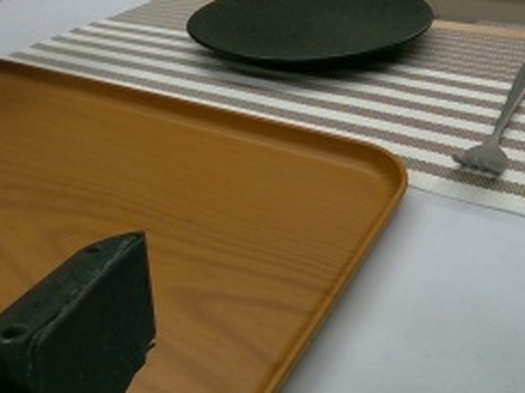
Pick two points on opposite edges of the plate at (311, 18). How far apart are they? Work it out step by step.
Real size ≈ 20.2 cm
Opposite edges: (187, 23), (430, 23)
Size in the image = 430 − 187 = 243 px
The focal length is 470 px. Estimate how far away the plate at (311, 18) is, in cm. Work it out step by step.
Distance = focal length × real size ÷ size in the image = 470 × 20.2 ÷ 243 = 39.1 cm
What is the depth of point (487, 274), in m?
0.20
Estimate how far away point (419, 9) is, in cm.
40.2
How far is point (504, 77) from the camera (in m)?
0.35
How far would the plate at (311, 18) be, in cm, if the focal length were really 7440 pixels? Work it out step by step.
Distance = focal length × real size ÷ size in the image = 7440 × 20.2 ÷ 243 = 618.5 cm
